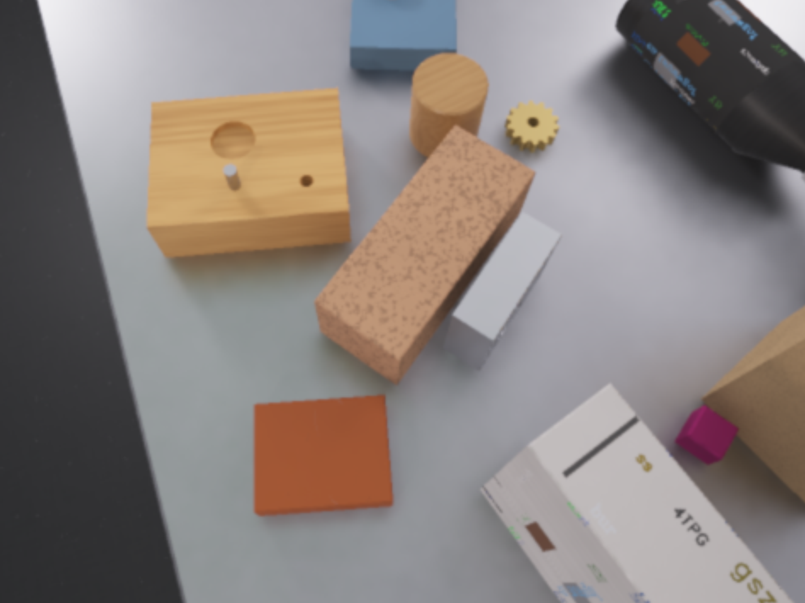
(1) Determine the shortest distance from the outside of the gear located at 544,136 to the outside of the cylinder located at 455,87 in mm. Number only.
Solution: 17
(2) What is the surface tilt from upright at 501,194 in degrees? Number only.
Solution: 90
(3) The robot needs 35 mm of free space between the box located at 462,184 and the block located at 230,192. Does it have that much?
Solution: nope
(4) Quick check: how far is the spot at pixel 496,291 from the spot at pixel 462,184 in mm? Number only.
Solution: 64
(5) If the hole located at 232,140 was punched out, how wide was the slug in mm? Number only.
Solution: 25
